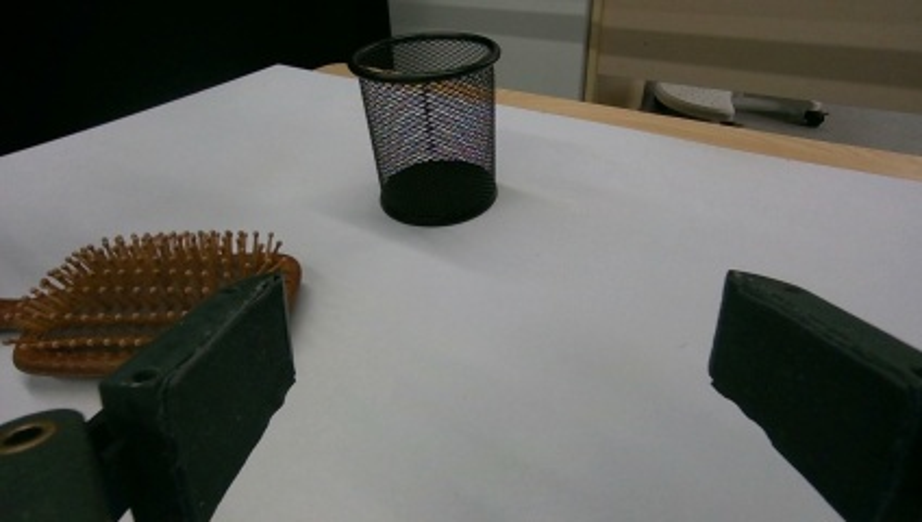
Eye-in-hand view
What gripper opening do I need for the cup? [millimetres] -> 76 mm.
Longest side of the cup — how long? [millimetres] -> 126 mm.
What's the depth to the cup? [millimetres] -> 265 mm.
